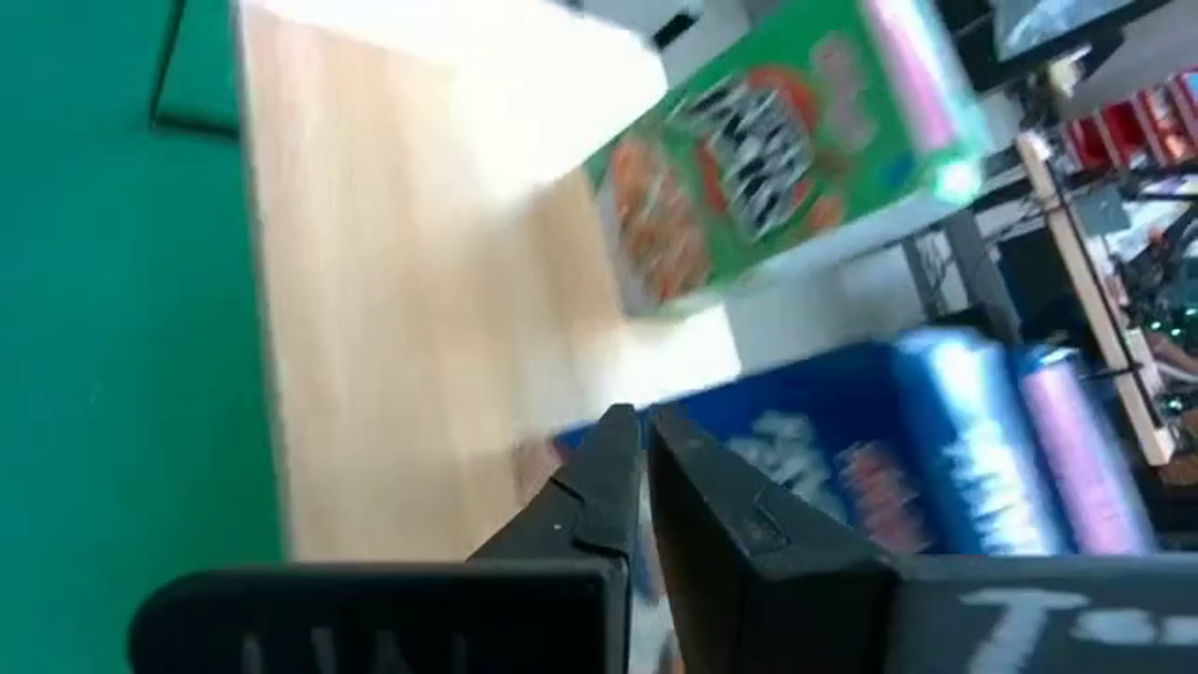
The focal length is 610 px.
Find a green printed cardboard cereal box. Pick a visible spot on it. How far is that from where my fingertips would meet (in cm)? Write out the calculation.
Where the fingertips would meet: at (655, 439), depth ~ 10.9 cm
Green printed cardboard cereal box: at (820, 128), depth ~ 18.0 cm
Forward = object depth - fingertip depth = 18.0 - 10.9 = 7.1 cm
Right of the fingertips ~ 5.6 cm
Down from the fingertips ~ -8.0 cm
Total distance = sqrt(forward**2 + right**2 + down**2) = sqrt(7.1**2 + 5.6**2 + (-8.0)**2) = 12.1 cm
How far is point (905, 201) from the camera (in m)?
0.17
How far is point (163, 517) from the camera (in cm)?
24.5
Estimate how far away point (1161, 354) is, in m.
1.67
